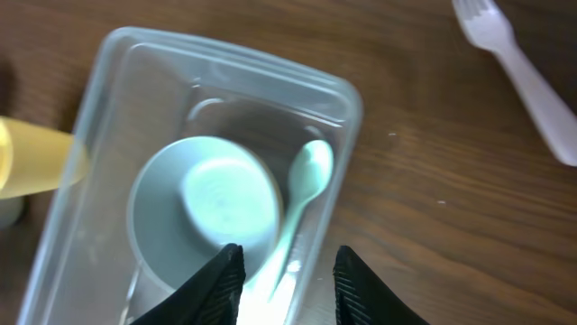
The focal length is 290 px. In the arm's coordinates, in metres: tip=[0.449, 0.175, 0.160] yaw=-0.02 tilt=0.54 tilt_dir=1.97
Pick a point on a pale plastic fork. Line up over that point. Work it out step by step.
Pale plastic fork: at (522, 73)
Going straight down, the gripper lands at: (331, 213)
Error right in the picture ≈ 0.148 m
Error up in the picture ≈ 0.113 m
Picture right, in the arm's axes = (cos(yaw), sin(yaw)) = (cos(-0.02), sin(-0.02)) = (1.000, -0.020)
Picture up, in the arm's axes = (-sin(yaw), cos(yaw)) = (0.020, 1.000)
Move = error right × picture right + error up × picture up = 0.148 × (1.000, -0.020) + 0.113 × (0.020, 1.000) = (0.150, 0.110) m
Target = tip + move = (0.449, 0.175) + (0.150, 0.110) = (0.599, 0.285) m
Length of the move = √(0.150² + 0.110²) = 0.186 m
Already lined up (within 0.02 m)? 0.186 ≥ 0.02, so no
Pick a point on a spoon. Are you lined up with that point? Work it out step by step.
Spoon: at (305, 184)
Going straight down, the gripper lands at: (331, 213)
Error right in the picture ≈ -0.022 m
Error up in the picture ≈ 0.026 m
Picture right, in the arm's axes = (cos(yaw), sin(yaw)) = (cos(-0.02), sin(-0.02)) = (1.000, -0.020)
Picture up, in the arm's axes = (-sin(yaw), cos(yaw)) = (0.020, 1.000)
Move = error right × picture right + error up × picture up = -0.022 × (1.000, -0.020) + 0.026 × (0.020, 1.000) = (-0.021, 0.026) m
Target = tip + move = (0.449, 0.175) + (-0.021, 0.026) = (0.428, 0.201) m
Length of the move = √((-0.021)² + 0.026²) = 0.033 m
Lined up (within 0.02 m)? 0.033 ≥ 0.02, so no
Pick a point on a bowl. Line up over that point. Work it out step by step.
Bowl: at (203, 217)
Going straight down, the gripper lands at: (331, 213)
Error right in the picture ≈ -0.112 m
Error up in the picture ≈ -0.004 m
Picture right, in the arm's axes = (cos(yaw), sin(yaw)) = (cos(-0.02), sin(-0.02)) = (1.000, -0.020)
Picture up, in the arm's axes = (-sin(yaw), cos(yaw)) = (0.020, 1.000)
Move = error right × picture right + error up × picture up = -0.112 × (1.000, -0.020) + (-0.004) × (0.020, 1.000) = (-0.112, -0.002) m
Target = tip + move = (0.449, 0.175) + (-0.112, -0.002) = (0.337, 0.173) m
Length of the move = √((-0.112)² + (-0.002)²) = 0.112 m
Already lined up (within 0.02 m)? 0.112 ≥ 0.02, so no
